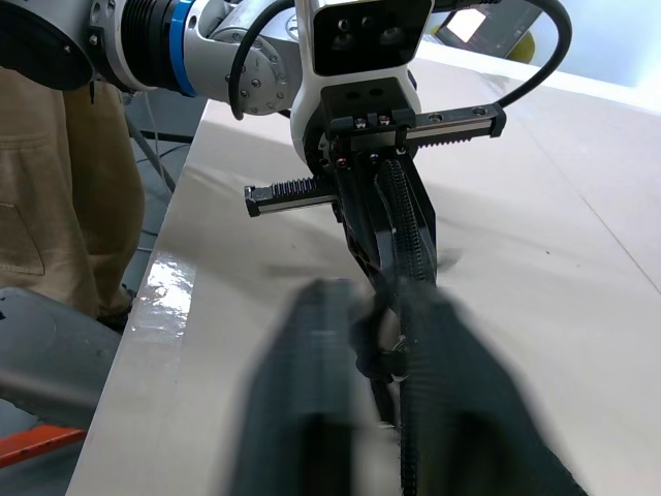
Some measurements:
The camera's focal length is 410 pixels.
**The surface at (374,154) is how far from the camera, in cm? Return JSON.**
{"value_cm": 17.2}

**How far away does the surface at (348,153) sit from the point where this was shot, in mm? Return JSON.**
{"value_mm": 172}

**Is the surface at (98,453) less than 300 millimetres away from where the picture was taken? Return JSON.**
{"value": true}

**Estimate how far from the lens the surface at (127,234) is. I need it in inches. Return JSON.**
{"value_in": 32.7}

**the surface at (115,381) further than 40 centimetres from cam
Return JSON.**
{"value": false}

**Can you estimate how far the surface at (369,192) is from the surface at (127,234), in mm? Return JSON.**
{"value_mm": 789}

